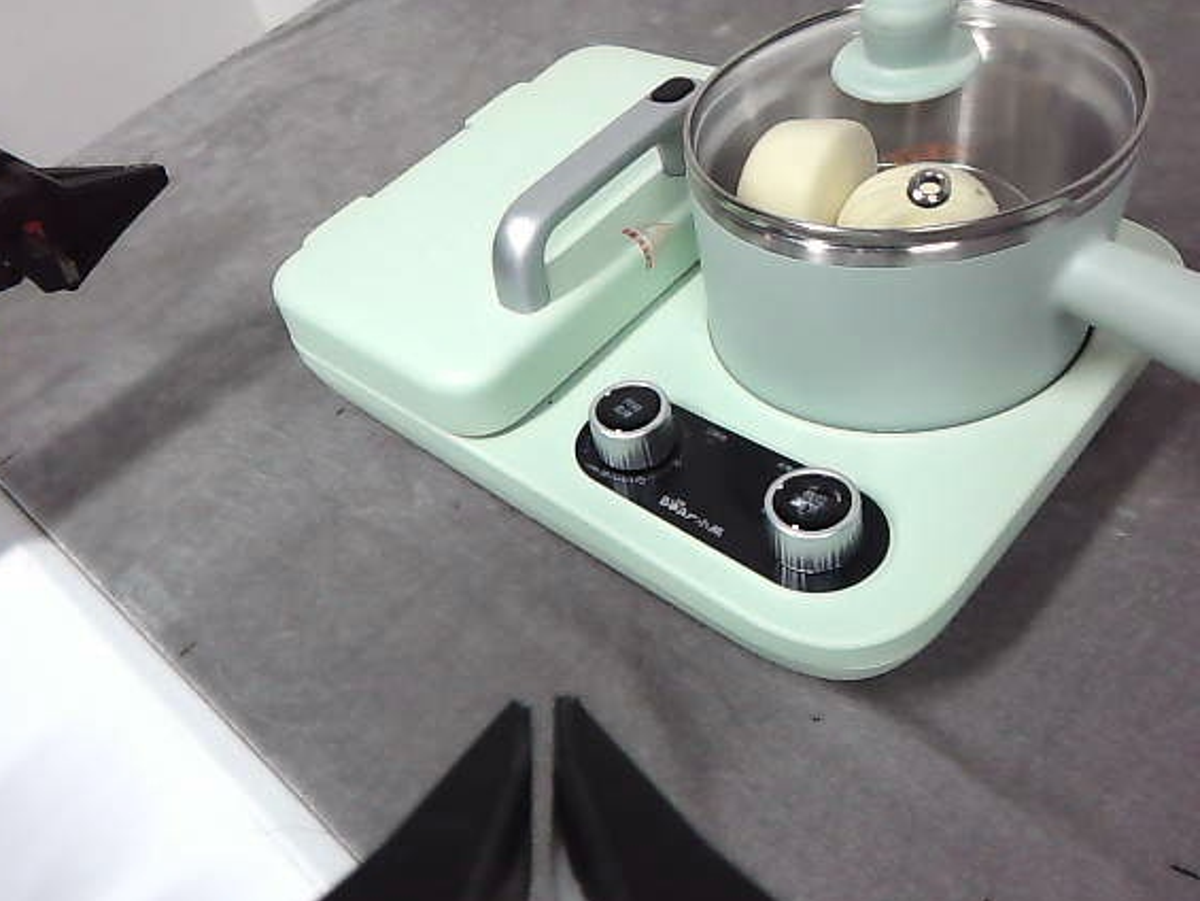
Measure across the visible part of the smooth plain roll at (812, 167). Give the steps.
Real size ≈ 4.9 cm
Endpoints: (748, 158), (872, 177)
Apparent size = √((872 − 748)² + (177 − 158)²) = 125 px
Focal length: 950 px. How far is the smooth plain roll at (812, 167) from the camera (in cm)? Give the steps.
Depth = focal length × real size / apparent size = 950 × 4.9 / 125 = 37.2 cm
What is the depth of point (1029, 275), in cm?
31.2
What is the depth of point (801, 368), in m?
0.362
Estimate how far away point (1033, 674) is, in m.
0.352
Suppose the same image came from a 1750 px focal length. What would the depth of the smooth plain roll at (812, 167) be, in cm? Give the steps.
Depth = focal length × real size / apparent size = 1750 × 4.9 / 125 = 68.6 cm
